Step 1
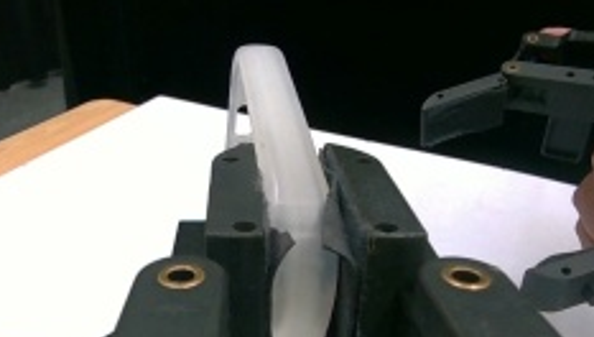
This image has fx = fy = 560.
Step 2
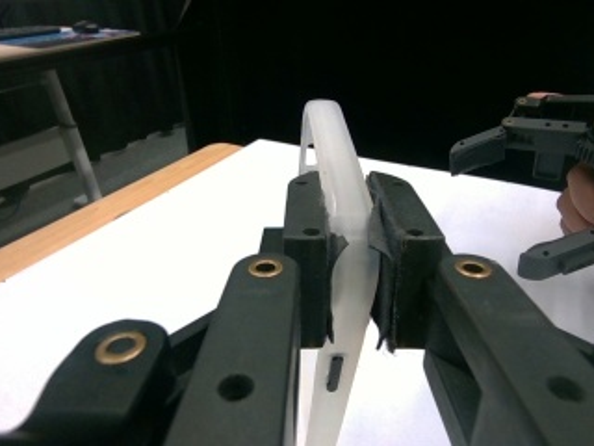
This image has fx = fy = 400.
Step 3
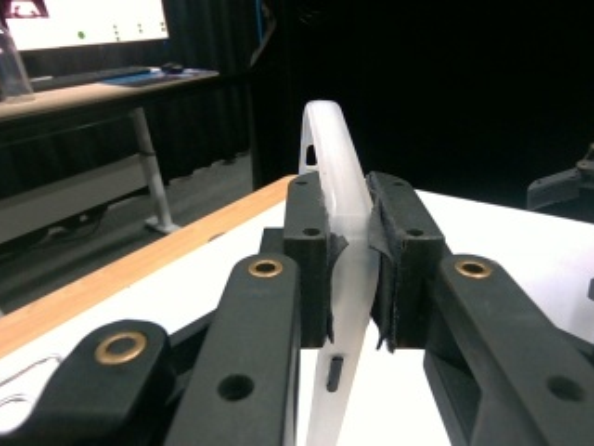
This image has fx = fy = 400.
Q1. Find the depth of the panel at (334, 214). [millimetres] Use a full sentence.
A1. Seen from the camera, the panel at (334, 214) lies at a depth of 97 mm.

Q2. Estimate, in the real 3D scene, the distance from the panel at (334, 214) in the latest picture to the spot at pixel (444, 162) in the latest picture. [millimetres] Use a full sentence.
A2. The distance of the panel at (334, 214) in the latest picture from the spot at pixel (444, 162) in the latest picture is about 1109 mm.

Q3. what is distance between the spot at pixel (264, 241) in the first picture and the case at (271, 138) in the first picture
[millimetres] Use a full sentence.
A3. Taking depth into account, the spot at pixel (264, 241) in the first picture and the case at (271, 138) in the first picture are 46 mm apart.

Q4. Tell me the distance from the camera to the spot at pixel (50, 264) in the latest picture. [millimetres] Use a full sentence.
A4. The range from the camera to the spot at pixel (50, 264) in the latest picture is 1752 mm.

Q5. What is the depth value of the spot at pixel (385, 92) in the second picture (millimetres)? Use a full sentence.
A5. The distance between the lens and the spot at pixel (385, 92) in the second picture is 1056 mm.

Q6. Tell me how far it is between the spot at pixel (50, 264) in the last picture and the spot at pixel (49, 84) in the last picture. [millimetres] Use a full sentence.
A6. From the spot at pixel (50, 264) in the last picture to the spot at pixel (49, 84) in the last picture it is 784 mm.

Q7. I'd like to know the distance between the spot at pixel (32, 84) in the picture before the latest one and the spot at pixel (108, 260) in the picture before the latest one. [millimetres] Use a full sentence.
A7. A straight line from the spot at pixel (32, 84) in the picture before the latest one to the spot at pixel (108, 260) in the picture before the latest one would be 1695 mm long.

